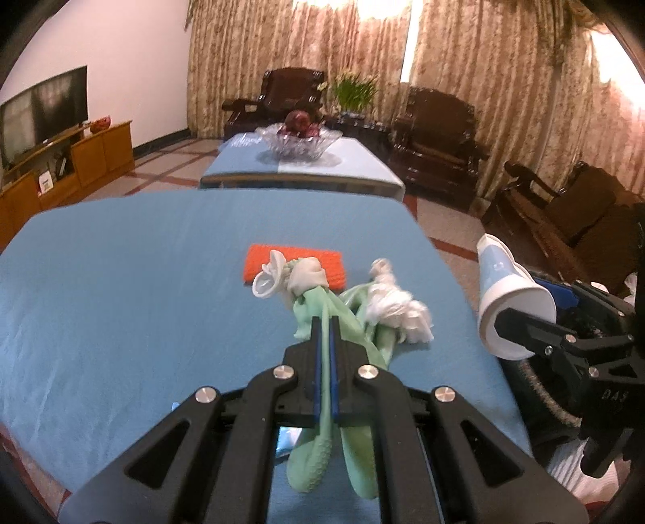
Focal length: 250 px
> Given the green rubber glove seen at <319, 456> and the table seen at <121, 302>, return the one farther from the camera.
In terms of distance to the camera, between the green rubber glove seen at <319, 456> and the table seen at <121, 302> the larger belongs to the table.
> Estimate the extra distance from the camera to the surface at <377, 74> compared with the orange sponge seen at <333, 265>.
The difference in camera distance, the surface at <377, 74> minus the orange sponge seen at <333, 265>, is 170.5 centimeters.
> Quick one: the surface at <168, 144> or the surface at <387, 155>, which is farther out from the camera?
Of the surface at <387, 155> and the surface at <168, 144>, the more remote from the camera is the surface at <168, 144>.
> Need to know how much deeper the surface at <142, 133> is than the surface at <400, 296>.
Taking the surface at <400, 296> as the reference, the surface at <142, 133> is farther away by 204.5 centimeters.
